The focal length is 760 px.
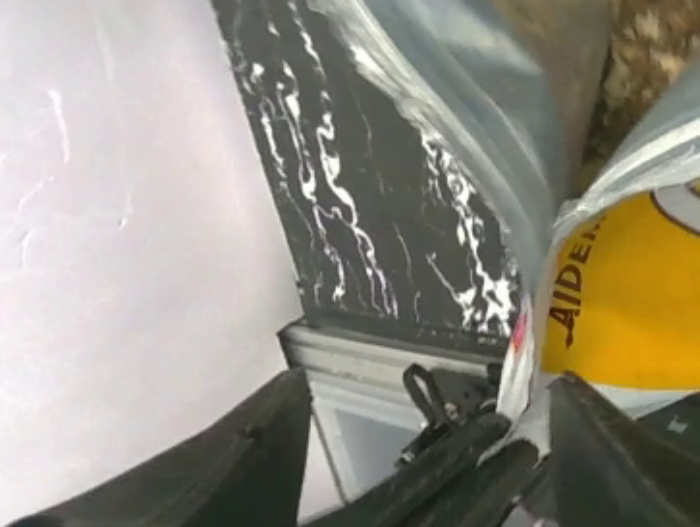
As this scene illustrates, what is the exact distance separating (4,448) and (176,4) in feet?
1.351

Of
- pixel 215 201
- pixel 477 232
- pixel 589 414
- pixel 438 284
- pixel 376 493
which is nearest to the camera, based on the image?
pixel 589 414

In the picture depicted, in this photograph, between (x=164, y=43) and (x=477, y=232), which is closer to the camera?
(x=477, y=232)

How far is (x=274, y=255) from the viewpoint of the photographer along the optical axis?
779mm

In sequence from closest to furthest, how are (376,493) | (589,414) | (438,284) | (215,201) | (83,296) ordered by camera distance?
(589,414) → (376,493) → (438,284) → (83,296) → (215,201)

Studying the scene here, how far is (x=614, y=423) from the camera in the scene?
110 mm

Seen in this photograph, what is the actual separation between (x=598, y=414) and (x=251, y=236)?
678mm

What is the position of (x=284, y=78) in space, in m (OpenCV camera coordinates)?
(-0.053, -0.155, 0.652)

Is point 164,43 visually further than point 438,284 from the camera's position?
Yes

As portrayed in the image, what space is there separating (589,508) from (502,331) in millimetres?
479

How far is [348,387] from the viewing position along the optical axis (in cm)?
78.3

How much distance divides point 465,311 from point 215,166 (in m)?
0.299

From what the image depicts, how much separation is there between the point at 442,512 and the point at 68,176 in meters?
0.578

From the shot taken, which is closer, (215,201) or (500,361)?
(500,361)

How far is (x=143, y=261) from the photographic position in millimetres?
717

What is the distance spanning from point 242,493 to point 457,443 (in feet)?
0.273

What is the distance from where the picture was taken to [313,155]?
2.188 ft

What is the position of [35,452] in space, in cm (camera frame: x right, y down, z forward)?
(-26.5, 16.1, 66.7)

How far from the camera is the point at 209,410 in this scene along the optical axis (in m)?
0.770

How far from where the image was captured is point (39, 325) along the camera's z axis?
0.663 meters

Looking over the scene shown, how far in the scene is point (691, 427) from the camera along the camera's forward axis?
1.604 feet

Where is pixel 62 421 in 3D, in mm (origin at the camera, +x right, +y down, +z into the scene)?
(-247, 138, 681)

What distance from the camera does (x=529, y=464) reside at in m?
0.173
